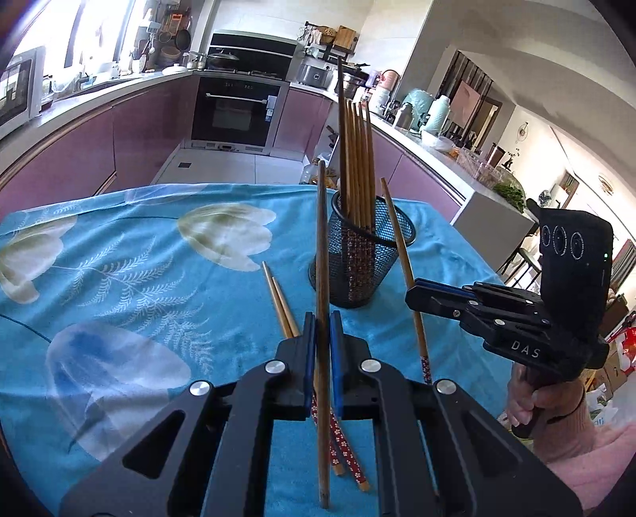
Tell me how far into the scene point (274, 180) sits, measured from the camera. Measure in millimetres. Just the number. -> 1955
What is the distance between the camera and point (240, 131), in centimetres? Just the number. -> 202.9
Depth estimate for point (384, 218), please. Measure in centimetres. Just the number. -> 26.4
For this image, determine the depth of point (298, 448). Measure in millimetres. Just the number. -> 142
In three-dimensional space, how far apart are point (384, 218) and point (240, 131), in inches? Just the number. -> 89.3
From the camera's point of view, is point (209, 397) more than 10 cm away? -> no
